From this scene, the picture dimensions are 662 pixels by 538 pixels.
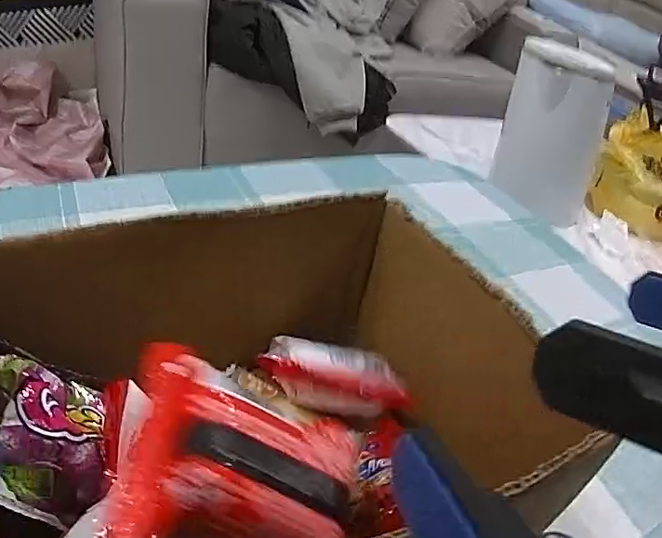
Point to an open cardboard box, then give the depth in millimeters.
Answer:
[175,268], 278 millimeters

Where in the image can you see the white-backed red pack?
(333, 370)

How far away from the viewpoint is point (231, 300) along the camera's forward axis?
305mm

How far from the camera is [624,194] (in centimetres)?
95.8

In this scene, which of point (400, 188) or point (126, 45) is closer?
point (400, 188)

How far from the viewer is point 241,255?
0.293 m

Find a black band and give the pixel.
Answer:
(266, 468)

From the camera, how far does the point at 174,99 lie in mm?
1520

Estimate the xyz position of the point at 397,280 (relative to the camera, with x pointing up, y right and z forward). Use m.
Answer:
(-0.006, 0.038, 0.322)

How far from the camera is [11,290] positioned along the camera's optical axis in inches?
9.35

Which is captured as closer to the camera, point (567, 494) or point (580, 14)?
point (567, 494)

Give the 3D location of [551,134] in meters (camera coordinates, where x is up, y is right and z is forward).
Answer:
(0.208, 0.360, 0.848)

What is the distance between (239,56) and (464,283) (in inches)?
56.75

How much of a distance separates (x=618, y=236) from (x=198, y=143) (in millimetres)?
1199

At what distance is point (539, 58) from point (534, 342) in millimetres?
716

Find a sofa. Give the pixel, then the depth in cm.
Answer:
(250, 117), 167.4 cm

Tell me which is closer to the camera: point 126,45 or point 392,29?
point 126,45

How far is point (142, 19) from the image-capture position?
1.340m

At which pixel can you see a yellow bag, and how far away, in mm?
(649,175), 964 mm

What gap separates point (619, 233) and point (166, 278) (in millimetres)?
820

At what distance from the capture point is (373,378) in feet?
1.018

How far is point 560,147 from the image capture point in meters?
0.854
